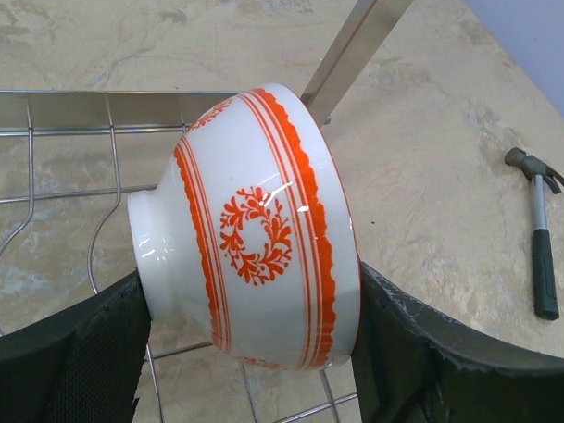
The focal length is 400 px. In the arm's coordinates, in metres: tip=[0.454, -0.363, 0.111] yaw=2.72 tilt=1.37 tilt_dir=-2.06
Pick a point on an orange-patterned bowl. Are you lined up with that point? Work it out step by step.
Orange-patterned bowl: pixel (244, 233)
Where the gripper would land if lowered straight down: (257, 271)
Offset right in the image ≈ -0.015 m
Offset up in the image ≈ -0.006 m, ignoring height (the point only appears above the landing spot because of the viewpoint)
Image right, in the arm's axes = (cos(yaw), sin(yaw)) = (cos(2.72), sin(2.72)) = (-0.912, 0.409)
Image up, in the arm's axes = (-sin(yaw), cos(yaw)) = (-0.409, -0.912)
Move = offset right × image right + offset up × image up = -0.015 × (-0.912, 0.409) + (-0.006) × (-0.409, -0.912) = (0.016, -0.001) m
New position = tip + move = (0.454, -0.363) + (0.016, -0.001) = (0.470, -0.364) m
Length of the move = √(0.016² + (-0.001)²) = 0.016 m
Lined up (within 0.02 m)? 0.016 < 0.02, so yes
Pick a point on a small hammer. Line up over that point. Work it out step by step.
Small hammer: pixel (538, 172)
Where the gripper would land if lowered straight down: (257, 271)
Offset right in the image ≈ 0.306 m
Offset up in the image ≈ 0.168 m
Image right, in the arm's axes = (cos(yaw), sin(yaw)) = (cos(2.72), sin(2.72)) = (-0.912, 0.409)
Image up, in the arm's axes = (-sin(yaw), cos(yaw)) = (-0.409, -0.912)
Move = offset right × image right + offset up × image up = 0.306 × (-0.912, 0.409) + 0.168 × (-0.409, -0.912) = (-0.348, -0.028) m
New position = tip + move = (0.454, -0.363) + (-0.348, -0.028) = (0.106, -0.391) m
Length of the move = √((-0.348)² + (-0.028)²) = 0.349 m
Lined up already (within 0.02 m)? 0.349 ≥ 0.02, so no
